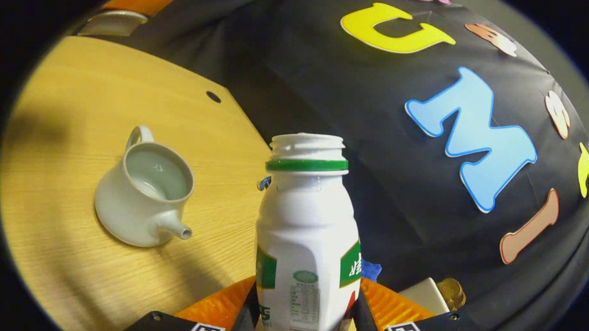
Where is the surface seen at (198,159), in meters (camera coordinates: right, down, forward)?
(-0.158, -0.015, 0.312)

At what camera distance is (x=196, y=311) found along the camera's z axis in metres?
0.068

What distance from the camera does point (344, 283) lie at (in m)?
0.073

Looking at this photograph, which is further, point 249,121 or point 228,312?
point 249,121

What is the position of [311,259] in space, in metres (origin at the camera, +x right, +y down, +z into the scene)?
(0.006, 0.039, 0.067)

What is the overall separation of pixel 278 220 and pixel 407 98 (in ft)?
1.627

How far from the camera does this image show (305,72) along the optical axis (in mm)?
541

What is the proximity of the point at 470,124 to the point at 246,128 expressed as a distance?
1.991 ft

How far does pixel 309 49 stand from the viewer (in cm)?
53.1

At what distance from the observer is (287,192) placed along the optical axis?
3.07 inches

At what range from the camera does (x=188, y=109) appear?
1.345 feet

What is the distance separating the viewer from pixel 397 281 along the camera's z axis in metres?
0.397

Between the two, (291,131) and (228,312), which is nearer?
(228,312)

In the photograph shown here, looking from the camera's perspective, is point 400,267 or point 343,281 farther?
point 400,267

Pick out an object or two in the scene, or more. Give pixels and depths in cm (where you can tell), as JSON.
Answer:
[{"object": "white teapot", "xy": [143, 189]}, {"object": "lifted lid", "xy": [111, 20]}, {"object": "white toaster", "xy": [430, 295], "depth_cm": 27.1}, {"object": "white water bottle", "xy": [306, 243]}]

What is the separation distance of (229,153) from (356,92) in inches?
13.82

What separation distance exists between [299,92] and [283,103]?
2.31 inches

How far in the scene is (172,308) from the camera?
0.105 metres
